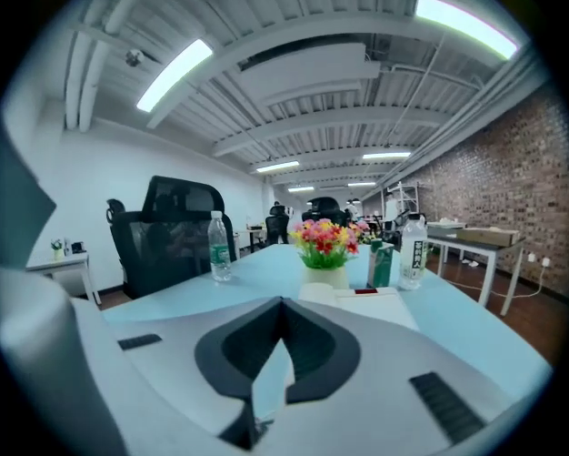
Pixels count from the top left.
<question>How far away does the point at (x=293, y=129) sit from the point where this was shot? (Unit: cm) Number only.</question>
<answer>226.4</answer>
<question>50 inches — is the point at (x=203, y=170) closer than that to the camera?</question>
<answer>nope</answer>
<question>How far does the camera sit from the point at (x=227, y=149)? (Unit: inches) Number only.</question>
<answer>107.4</answer>
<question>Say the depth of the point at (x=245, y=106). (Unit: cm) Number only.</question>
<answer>184.3</answer>
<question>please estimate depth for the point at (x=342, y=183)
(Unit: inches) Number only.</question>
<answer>176.5</answer>
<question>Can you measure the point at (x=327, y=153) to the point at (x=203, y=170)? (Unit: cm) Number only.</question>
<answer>328.3</answer>
